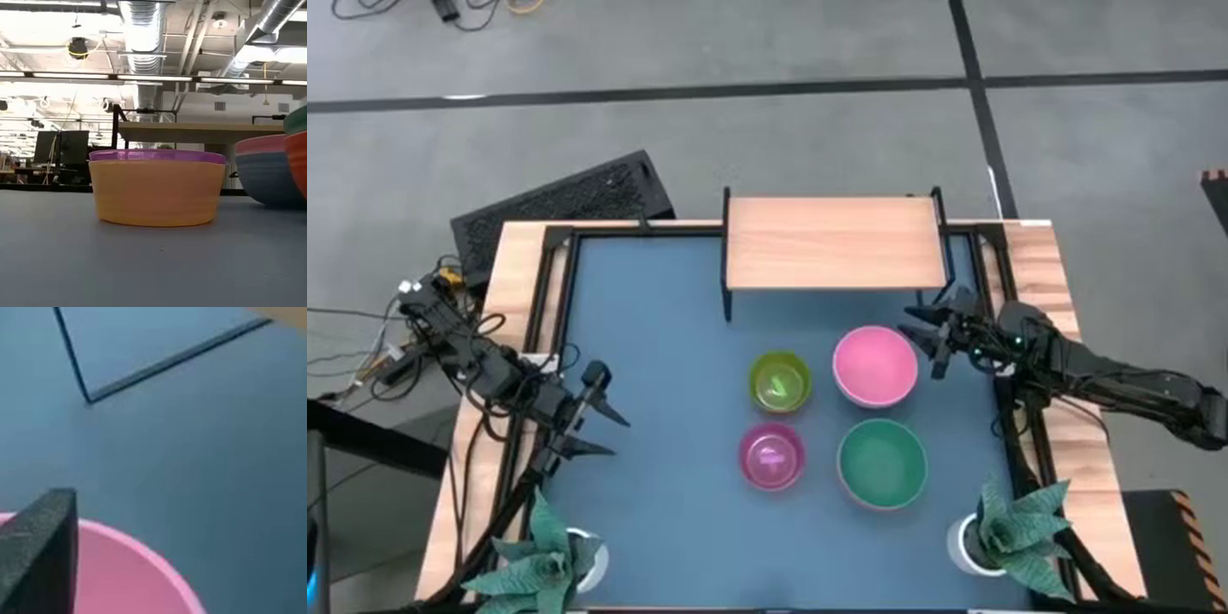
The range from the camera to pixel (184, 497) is 362 mm.
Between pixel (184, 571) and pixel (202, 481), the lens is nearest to pixel (184, 571).
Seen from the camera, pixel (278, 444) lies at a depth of 382 mm.
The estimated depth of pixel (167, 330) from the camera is 542 mm.
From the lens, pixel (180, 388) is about 459 mm away.
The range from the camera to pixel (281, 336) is 485 mm.
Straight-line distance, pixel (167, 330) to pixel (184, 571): 274 mm.
